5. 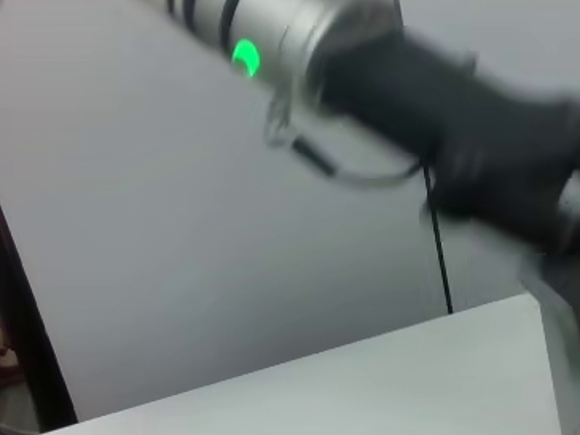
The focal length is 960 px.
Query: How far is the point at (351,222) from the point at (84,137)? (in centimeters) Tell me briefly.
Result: Roughly 24.8 centimeters in a straight line.
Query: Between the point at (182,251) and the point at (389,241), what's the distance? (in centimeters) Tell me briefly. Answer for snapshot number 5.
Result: About 19.3 centimeters.
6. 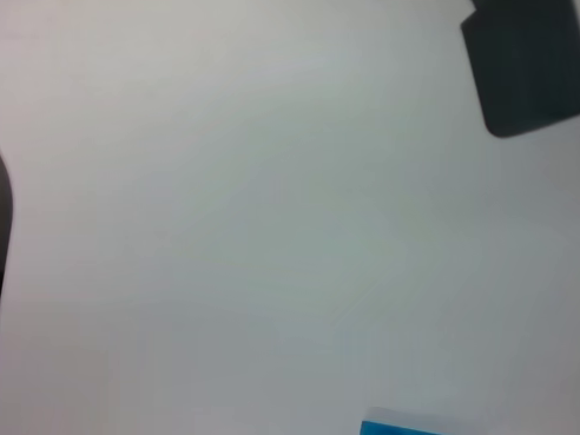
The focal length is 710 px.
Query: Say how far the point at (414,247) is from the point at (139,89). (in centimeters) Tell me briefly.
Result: Estimated: 11.3 centimeters.
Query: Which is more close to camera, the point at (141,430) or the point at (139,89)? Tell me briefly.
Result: The point at (141,430) is closest.
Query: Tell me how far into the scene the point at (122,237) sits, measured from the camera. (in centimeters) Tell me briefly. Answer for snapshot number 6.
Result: About 24.2 centimeters.
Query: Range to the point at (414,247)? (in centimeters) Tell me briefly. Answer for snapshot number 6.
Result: About 22.9 centimeters from the camera.
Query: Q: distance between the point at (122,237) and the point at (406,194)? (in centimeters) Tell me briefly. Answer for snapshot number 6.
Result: ~9.6 centimeters
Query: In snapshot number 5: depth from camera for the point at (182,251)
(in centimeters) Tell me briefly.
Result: 89.1 centimeters or so.
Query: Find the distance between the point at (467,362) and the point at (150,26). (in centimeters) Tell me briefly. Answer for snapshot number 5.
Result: The distance is about 38.0 centimeters.
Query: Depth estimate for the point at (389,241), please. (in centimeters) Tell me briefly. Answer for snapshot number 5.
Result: The point at (389,241) sits about 90.6 centimeters away.
